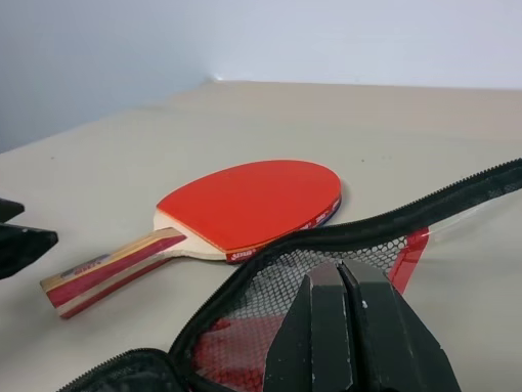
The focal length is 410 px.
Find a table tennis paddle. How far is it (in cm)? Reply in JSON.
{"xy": [232, 210], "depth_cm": 31.1}
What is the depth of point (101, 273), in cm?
26.2
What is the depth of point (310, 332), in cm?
6.8
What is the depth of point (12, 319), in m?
0.257
